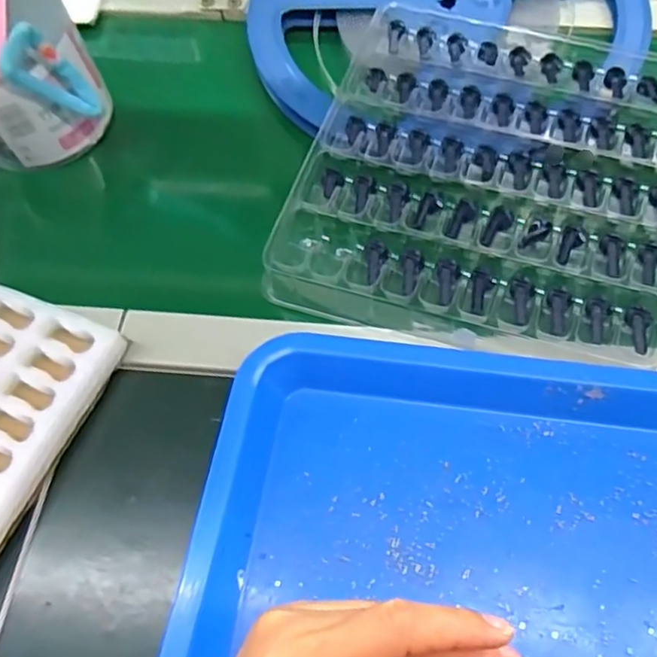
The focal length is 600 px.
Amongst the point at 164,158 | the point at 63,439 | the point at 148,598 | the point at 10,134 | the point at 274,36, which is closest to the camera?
the point at 148,598

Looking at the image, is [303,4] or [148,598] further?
[303,4]

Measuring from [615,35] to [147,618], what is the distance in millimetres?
538

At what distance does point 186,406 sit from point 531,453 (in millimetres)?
216

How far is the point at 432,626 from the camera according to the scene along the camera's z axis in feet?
0.62

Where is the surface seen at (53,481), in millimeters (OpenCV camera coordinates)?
(-161, 93, 372)

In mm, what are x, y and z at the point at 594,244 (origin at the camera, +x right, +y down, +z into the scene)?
(171, -52, 379)

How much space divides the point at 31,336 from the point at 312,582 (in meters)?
0.23

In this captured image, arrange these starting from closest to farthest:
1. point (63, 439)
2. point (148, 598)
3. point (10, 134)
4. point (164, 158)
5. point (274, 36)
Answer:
point (148, 598)
point (63, 439)
point (10, 134)
point (274, 36)
point (164, 158)

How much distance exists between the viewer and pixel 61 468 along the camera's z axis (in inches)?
14.84

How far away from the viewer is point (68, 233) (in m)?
0.56

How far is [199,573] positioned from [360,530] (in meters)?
0.09

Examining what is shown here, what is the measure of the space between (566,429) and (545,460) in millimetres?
24

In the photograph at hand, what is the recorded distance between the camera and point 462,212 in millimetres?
403

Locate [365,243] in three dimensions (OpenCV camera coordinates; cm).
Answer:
(2.6, -5.3, 40.4)

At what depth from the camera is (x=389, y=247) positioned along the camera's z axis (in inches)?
15.69

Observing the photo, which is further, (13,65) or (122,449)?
(13,65)

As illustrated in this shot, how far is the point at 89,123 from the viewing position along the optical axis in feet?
1.66

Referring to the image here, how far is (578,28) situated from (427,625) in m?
0.49

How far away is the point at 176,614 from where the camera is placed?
29.1 centimetres

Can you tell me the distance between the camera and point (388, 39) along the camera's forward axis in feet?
1.57

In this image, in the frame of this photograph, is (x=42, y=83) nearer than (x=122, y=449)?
No

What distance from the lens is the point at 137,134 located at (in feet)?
1.89
